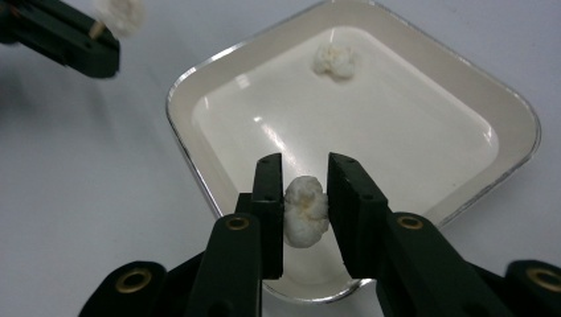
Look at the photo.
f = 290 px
I need to know which is nearer the camera, point (408, 167) or point (267, 24).
(a) point (408, 167) (b) point (267, 24)

a

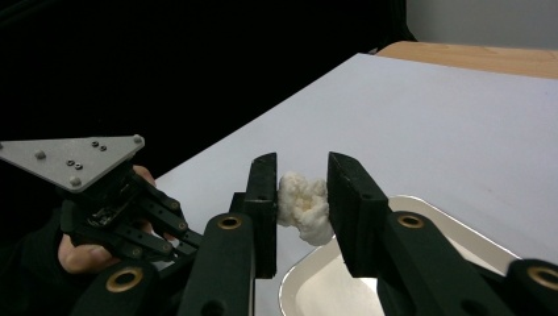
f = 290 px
I need to know which is nearer the camera, point (517, 183) or point (483, 134).
(a) point (483, 134) (b) point (517, 183)

b

